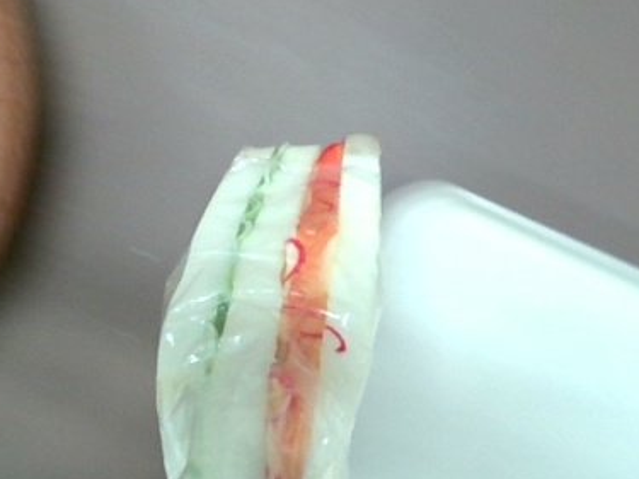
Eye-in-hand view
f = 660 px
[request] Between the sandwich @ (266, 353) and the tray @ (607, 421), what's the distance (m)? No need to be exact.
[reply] 0.27
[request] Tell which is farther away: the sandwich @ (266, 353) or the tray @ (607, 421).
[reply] tray
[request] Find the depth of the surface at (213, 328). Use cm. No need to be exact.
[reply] 14
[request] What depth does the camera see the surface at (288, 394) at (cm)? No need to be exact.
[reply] 13
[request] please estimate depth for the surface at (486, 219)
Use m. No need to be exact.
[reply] 0.33
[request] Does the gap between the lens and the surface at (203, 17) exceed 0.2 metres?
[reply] yes
